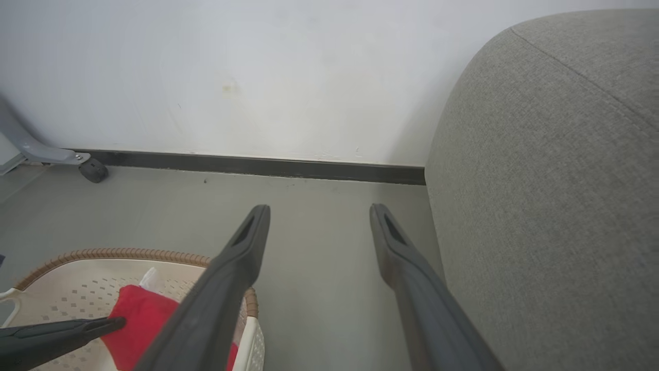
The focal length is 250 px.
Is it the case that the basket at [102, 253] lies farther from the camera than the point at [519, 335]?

yep

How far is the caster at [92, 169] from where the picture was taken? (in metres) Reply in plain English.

The depth is 0.618 metres.

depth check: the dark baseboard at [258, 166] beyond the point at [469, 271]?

yep

